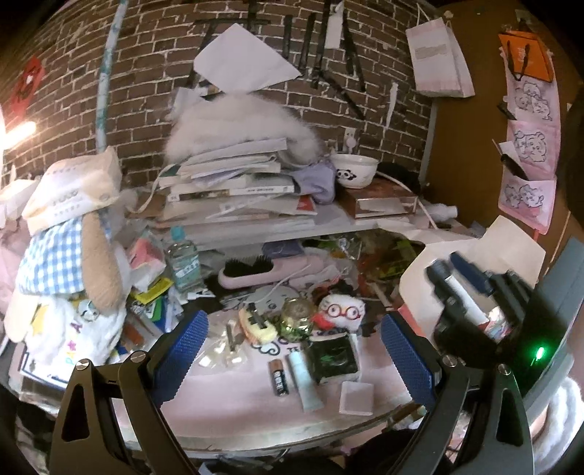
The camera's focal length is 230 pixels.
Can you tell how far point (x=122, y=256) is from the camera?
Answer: 25.1 centimetres
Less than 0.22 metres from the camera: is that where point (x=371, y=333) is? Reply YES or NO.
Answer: NO
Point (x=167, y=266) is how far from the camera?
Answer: 33.2 centimetres
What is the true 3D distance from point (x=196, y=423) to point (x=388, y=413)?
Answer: 22.2 centimetres
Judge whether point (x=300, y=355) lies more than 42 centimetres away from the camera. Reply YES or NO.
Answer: NO
